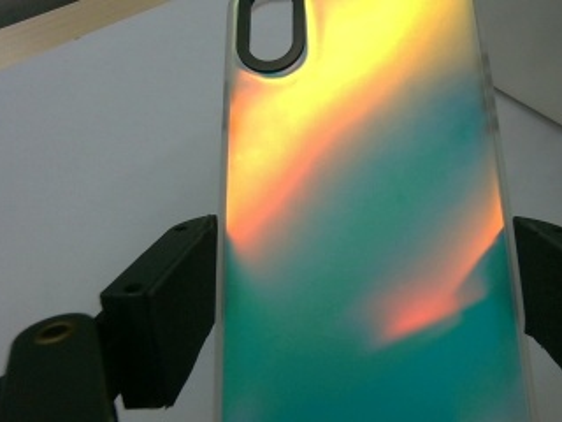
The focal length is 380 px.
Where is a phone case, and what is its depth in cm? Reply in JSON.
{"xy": [369, 327], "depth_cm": 8.0}
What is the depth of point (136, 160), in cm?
23.4
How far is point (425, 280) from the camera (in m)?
0.082
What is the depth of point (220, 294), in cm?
8.2
